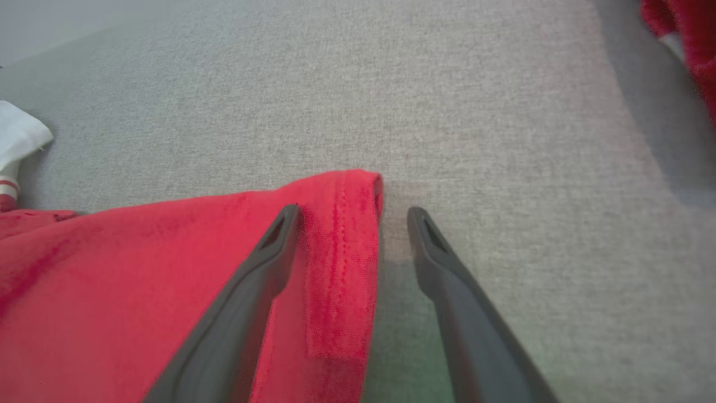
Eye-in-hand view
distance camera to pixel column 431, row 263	80 mm
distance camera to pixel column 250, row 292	70 mm
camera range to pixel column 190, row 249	127 mm
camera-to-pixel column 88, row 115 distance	200 mm
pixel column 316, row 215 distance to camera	109 mm
